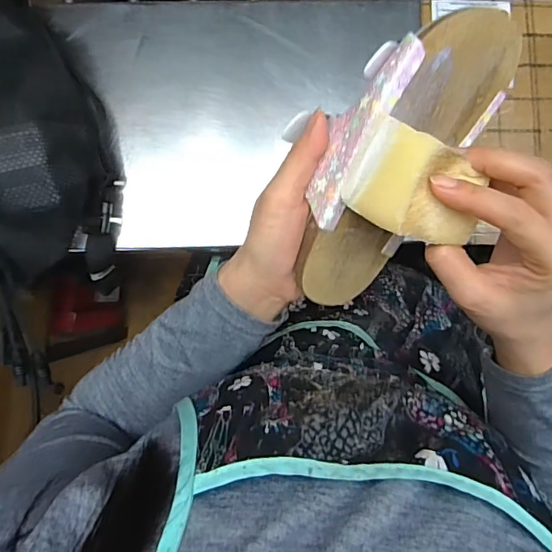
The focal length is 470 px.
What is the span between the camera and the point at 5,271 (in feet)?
1.390

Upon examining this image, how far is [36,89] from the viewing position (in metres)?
0.387

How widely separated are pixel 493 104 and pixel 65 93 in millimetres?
350

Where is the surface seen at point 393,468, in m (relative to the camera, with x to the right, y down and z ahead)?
(0.057, 0.091, 0.231)

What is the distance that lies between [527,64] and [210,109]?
30.1 centimetres

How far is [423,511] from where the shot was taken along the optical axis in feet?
0.716

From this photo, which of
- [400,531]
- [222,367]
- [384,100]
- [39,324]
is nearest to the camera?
[400,531]

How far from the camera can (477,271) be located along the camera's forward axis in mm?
249

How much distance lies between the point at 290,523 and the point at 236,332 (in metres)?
0.137

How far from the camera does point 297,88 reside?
430 mm

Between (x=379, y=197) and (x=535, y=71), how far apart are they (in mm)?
297

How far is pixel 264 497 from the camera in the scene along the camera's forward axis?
22.1cm

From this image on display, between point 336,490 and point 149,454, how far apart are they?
9.3 centimetres

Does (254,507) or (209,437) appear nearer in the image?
(254,507)

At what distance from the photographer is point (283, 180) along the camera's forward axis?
0.272 meters

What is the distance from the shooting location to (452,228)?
24.0 centimetres

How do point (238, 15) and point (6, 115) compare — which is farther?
point (238, 15)

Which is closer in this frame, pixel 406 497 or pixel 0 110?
pixel 406 497

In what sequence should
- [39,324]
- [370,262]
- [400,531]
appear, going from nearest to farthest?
[400,531]
[370,262]
[39,324]

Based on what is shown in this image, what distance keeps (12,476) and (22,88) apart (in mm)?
282

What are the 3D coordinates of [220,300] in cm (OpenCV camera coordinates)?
(-3.4, 1.4, 31.0)

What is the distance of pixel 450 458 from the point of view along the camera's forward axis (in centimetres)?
23.8

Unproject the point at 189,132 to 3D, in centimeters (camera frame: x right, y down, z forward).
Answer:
(-7.9, -13.5, 43.4)
